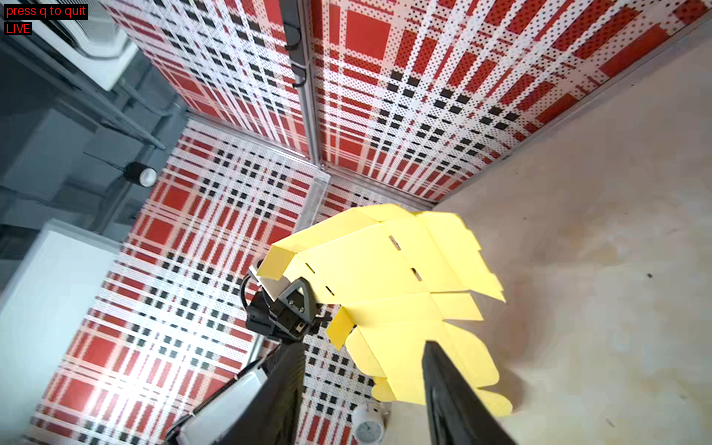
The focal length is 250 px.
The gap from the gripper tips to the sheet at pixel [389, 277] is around 19.2 cm.
